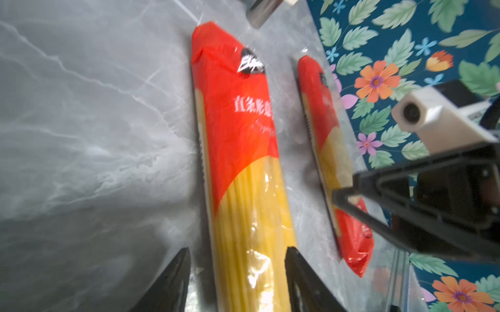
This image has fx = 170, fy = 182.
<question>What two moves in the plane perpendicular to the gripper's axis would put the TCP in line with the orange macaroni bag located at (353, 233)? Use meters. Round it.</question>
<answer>0.15 m right, 0.09 m down</answer>
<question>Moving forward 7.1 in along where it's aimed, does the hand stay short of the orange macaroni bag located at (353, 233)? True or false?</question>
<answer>False</answer>
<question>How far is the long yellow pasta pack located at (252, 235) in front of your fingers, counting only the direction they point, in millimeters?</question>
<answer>15 mm</answer>
